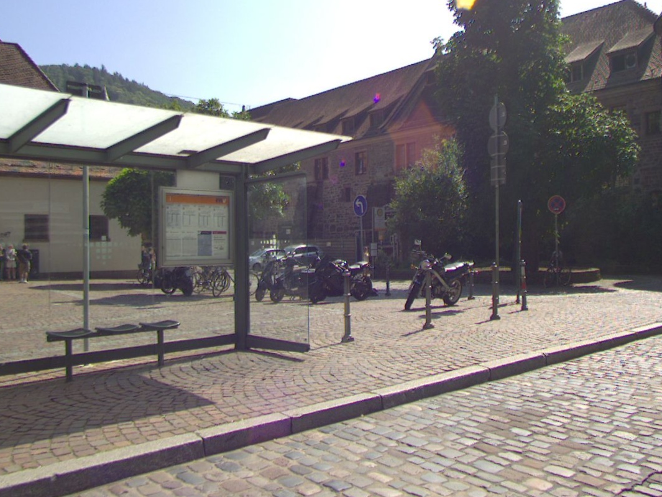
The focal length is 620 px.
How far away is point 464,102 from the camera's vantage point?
24303 millimetres

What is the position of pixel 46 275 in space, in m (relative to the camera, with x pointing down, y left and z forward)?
(1.23, 13.69, 29.10)

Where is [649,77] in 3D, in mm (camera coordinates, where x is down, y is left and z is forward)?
(-8250, -15872, 31446)

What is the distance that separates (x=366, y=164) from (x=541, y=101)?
2372cm

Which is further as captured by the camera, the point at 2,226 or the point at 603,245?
the point at 603,245

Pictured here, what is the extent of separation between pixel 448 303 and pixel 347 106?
140 ft

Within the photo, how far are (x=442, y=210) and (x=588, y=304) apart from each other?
20.6m

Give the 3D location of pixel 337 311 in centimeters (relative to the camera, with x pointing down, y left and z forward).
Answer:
(116, -12, 1193)

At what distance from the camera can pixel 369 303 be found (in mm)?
13304

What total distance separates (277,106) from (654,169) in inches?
1656

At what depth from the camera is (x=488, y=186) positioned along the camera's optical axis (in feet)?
76.8

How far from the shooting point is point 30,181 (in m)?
28.7

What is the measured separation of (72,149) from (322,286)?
9.00 metres

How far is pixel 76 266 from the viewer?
29941 mm

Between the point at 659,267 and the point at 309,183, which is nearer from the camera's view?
the point at 659,267

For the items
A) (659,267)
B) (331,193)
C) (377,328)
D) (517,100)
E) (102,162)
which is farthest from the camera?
(331,193)

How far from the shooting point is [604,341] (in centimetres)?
835

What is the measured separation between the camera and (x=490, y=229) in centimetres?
2479

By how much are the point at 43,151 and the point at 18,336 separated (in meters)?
4.58

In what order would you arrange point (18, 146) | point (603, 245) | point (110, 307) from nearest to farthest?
point (18, 146) → point (110, 307) → point (603, 245)

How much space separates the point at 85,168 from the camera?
22.3 feet

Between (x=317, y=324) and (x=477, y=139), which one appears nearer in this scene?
(x=317, y=324)

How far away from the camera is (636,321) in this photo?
9865mm
